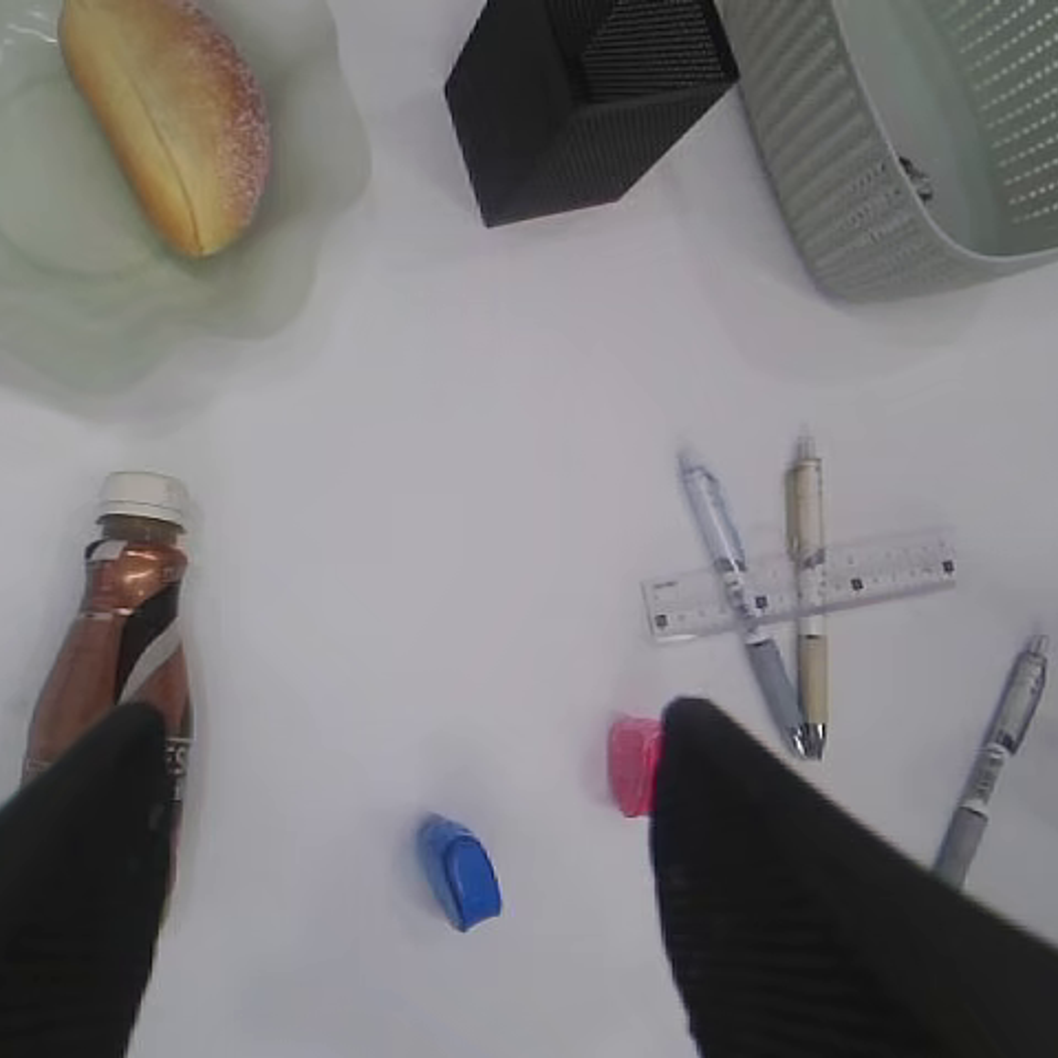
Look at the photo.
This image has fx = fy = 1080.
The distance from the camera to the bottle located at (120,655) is 15.1 in.
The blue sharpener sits 16.2 in from the camera.
